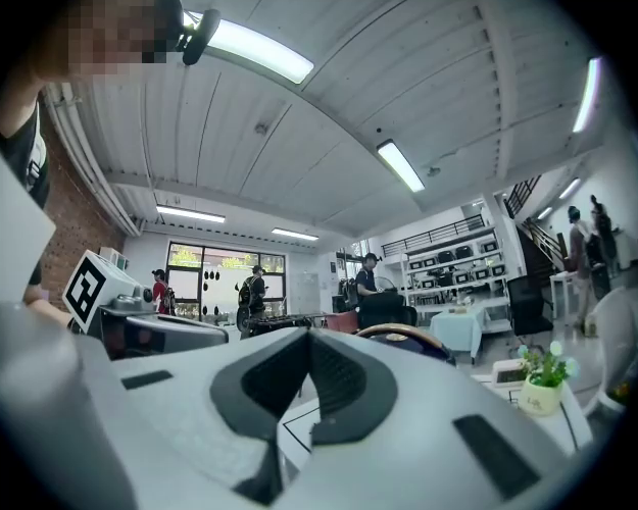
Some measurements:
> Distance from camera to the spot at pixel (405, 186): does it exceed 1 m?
Yes
